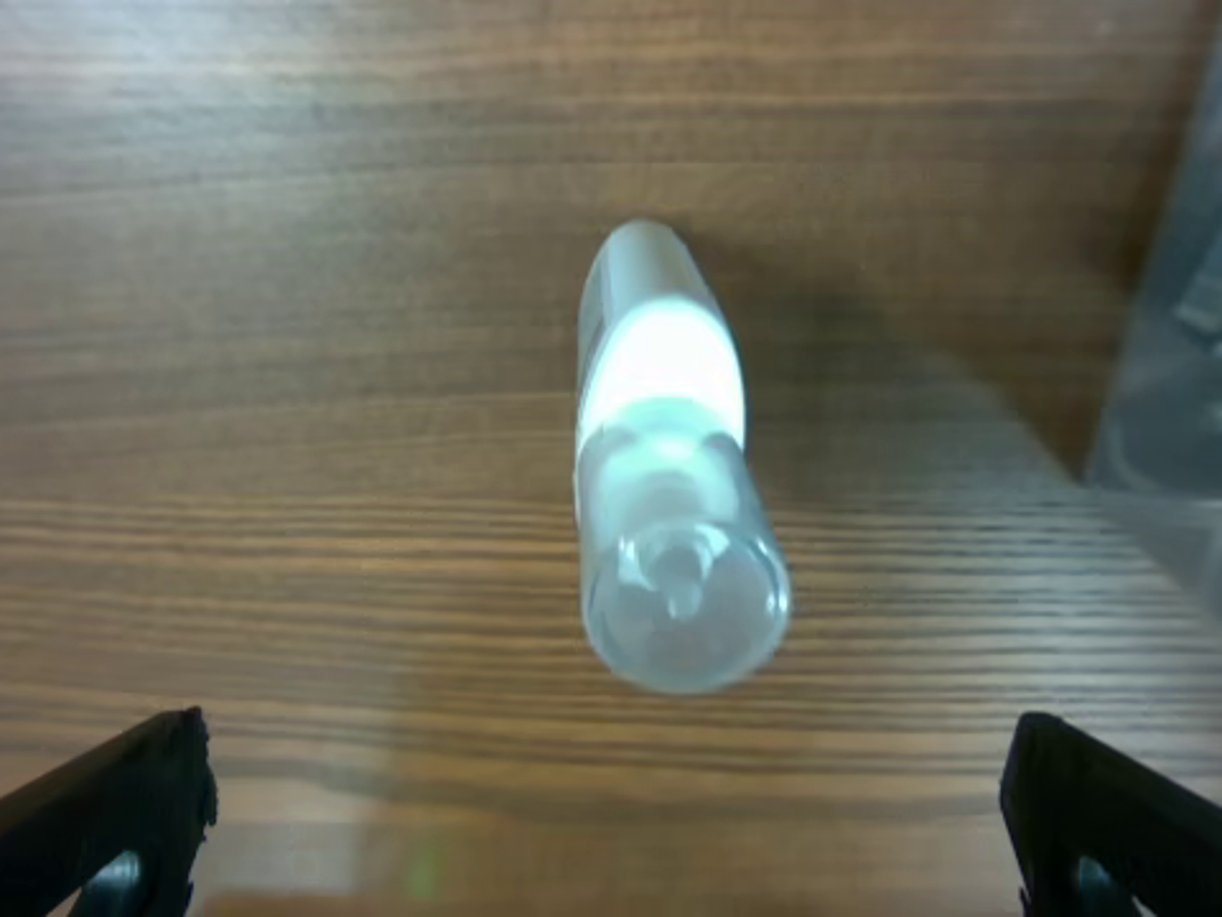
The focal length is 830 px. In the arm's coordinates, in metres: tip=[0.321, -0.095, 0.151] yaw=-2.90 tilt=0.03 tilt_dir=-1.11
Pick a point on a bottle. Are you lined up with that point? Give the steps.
Bottle: pixel (688, 584)
Where the gripper would land: (608, 623)
Error right in the picture ≈ 0.011 m
Error up in the picture ≈ 0.007 m
Picture right, in the arm's axes = (cos(yaw), sin(yaw)) = (cos(-2.90), sin(-2.90)) = (-0.971, -0.239)
Picture up, in the arm's axes = (-sin(yaw), cos(yaw)) = (0.239, -0.971)
Move = error right × picture right + error up × picture up = 0.011 × (-0.971, -0.239) + 0.007 × (0.239, -0.971) = (-0.009, -0.009) m
Target = tip + move = (0.321, -0.095) + (-0.009, -0.009) = (0.312, -0.104) m
Length of the move = √((-0.009)² + (-0.009)²) = 0.013 m
Lined up (within 0.02 m)? 0.013 < 0.02, so yes
